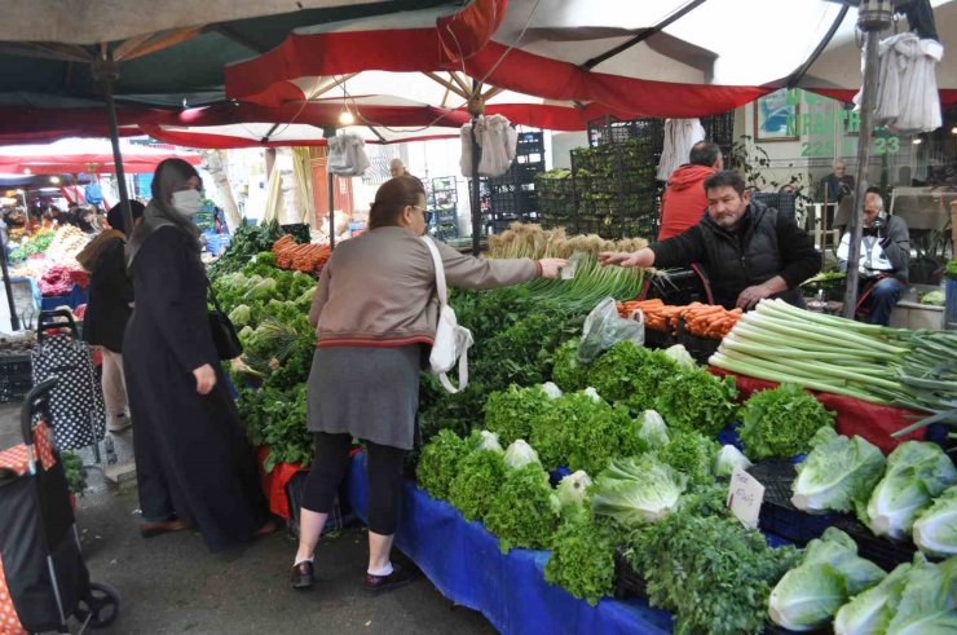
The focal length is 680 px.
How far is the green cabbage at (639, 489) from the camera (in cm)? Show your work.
Endpoints: (591, 489), (686, 489)
Actual size ≈ 31.4 cm
Size in pixels = 686 − 591 = 95 px
Distance = focal length × actual size / size in pixels = 680 × 31.4 / 95 = 224.8 cm
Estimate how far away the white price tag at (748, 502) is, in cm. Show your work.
Endpoints: (751, 474), (741, 525)
Actual size ≈ 16.4 cm
Size in pixels = √((751 − 741)² + (525 − 474)²) = 52 px
Distance = focal length × actual size / size in pixels = 680 × 16.4 / 52 = 214.5 cm
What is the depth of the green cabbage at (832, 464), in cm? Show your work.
Endpoints: (795, 469), (885, 469)
Actual size ≈ 28.2 cm
Size in pixels = 885 − 795 = 90 px
Distance = focal length × actual size / size in pixels = 680 × 28.2 / 90 = 213.1 cm
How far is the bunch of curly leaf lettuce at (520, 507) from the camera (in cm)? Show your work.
Endpoints: (532, 463), (532, 550)
Actual size ≈ 34.2 cm
Size in pixels = 550 − 463 = 87 px
Distance = focal length × actual size / size in pixels = 680 × 34.2 / 87 = 267.3 cm
